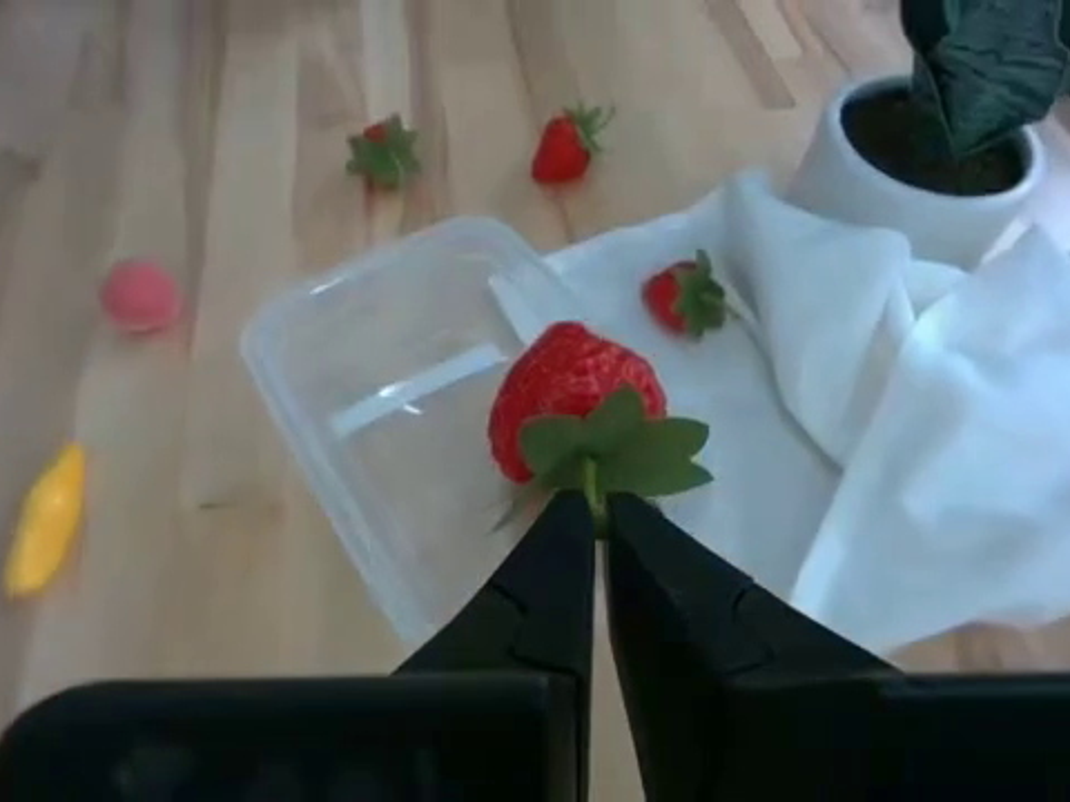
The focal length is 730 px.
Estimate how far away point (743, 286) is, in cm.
33.8
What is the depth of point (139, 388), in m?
0.32
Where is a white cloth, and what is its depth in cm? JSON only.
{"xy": [1030, 422], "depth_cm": 25.7}
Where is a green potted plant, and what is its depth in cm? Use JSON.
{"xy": [921, 165], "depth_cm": 32.1}
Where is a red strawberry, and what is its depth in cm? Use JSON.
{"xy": [565, 152], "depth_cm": 38.9}
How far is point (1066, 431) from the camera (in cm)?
25.5
